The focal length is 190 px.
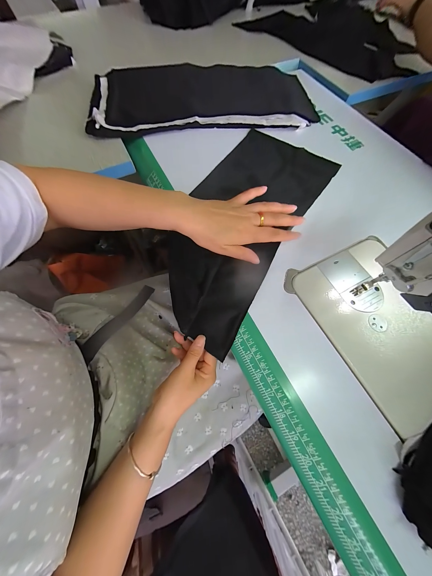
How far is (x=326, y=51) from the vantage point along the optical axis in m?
0.674

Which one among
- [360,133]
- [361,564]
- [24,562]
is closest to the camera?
[24,562]

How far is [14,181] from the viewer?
0.210 m

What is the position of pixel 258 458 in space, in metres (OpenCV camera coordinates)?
(0.181, 0.732, 0.820)

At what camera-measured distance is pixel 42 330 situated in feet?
0.688

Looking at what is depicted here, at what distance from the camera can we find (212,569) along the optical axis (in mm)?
364

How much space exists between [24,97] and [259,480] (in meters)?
1.423

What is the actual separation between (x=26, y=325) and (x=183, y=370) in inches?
7.06

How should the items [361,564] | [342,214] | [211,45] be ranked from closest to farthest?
[361,564] → [342,214] → [211,45]

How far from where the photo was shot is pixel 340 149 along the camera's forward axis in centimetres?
40.5

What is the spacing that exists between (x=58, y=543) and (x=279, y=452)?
918 millimetres

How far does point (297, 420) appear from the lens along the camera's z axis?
22.5 centimetres

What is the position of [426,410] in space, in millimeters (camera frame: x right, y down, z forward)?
(253, 147, 229)

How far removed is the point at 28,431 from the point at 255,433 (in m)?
0.938

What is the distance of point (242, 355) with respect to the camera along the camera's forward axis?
0.265 m

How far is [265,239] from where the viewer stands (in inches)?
10.79

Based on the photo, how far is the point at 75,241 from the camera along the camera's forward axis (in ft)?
2.868

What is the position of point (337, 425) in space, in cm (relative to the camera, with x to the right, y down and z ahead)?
(14.5, 16.5, 22.9)

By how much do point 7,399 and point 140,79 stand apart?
0.620 m

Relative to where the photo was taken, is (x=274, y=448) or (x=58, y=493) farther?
(x=274, y=448)

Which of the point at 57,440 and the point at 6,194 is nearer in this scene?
the point at 57,440

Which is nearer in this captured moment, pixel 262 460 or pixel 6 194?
pixel 6 194

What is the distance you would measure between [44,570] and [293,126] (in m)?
0.712
